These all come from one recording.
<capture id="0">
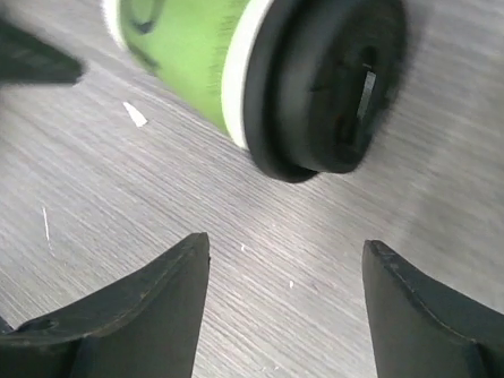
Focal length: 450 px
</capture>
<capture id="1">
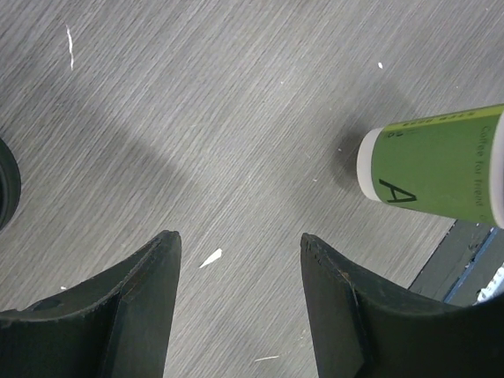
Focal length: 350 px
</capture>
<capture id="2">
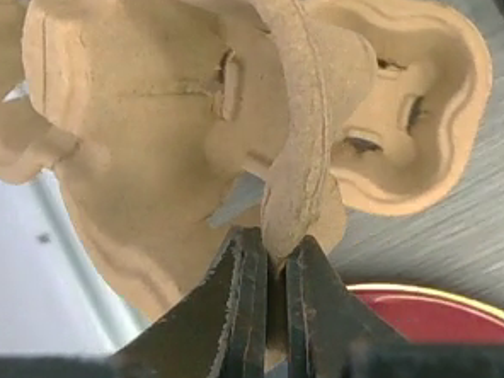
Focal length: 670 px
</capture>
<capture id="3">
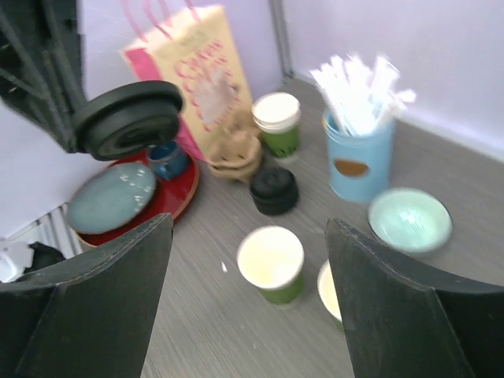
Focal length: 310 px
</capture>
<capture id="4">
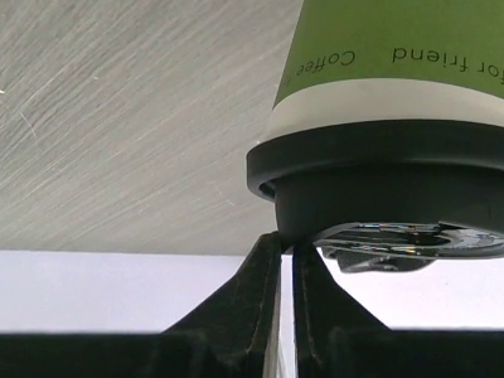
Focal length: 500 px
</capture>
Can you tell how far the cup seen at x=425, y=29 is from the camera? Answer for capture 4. 0.110 meters.
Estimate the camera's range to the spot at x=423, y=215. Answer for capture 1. 0.354 meters.
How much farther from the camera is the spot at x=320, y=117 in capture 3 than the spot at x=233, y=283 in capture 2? 0.635 meters.
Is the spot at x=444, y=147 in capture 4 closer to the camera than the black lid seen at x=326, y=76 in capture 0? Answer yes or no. Yes.
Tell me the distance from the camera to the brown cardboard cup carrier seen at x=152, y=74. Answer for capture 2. 0.193 meters.
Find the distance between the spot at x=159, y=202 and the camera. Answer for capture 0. 0.279 meters.
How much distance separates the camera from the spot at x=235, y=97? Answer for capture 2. 0.191 meters.
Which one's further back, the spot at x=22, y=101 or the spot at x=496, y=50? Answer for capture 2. The spot at x=496, y=50.
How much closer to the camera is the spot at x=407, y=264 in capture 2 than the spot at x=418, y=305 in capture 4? 0.376 meters.
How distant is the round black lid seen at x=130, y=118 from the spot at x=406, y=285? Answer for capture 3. 0.182 meters.
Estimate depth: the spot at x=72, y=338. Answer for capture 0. 0.067 meters.
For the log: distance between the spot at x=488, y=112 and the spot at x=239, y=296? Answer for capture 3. 0.549 meters.
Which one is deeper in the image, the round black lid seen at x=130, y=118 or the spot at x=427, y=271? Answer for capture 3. The round black lid seen at x=130, y=118.
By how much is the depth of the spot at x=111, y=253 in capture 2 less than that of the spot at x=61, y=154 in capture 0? 0.136 meters.
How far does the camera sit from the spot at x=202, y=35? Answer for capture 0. 0.159 meters.
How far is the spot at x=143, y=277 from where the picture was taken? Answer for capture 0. 0.107 meters.
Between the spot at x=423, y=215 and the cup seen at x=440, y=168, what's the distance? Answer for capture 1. 0.155 meters.
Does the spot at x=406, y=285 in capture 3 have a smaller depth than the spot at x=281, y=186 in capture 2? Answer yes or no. Yes.
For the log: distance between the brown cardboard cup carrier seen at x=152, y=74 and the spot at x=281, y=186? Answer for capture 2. 0.081 meters.
